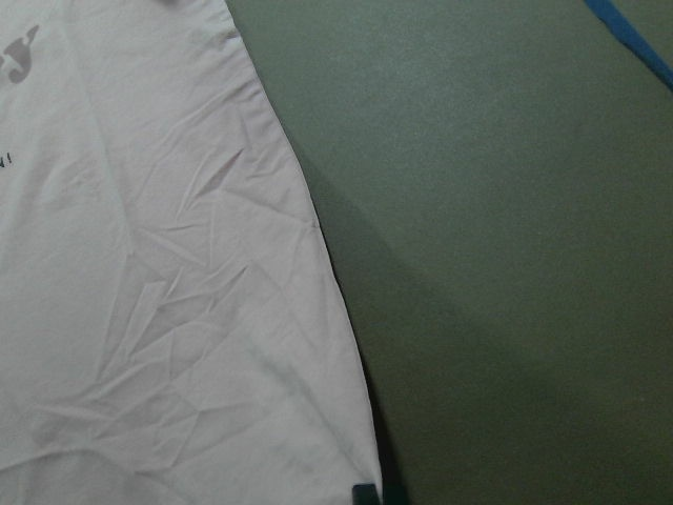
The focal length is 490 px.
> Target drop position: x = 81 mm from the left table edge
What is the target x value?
The target x value is 81 mm.
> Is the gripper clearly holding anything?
No, nothing is clearly being held, though a small dark tip shows at the bottom edge by the cloth.
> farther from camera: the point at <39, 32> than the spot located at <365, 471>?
yep
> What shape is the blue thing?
It is a narrow strip running diagonally.
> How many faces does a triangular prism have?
Five faces
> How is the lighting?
The lighting is dim, and the lower right is darker and in shadow.
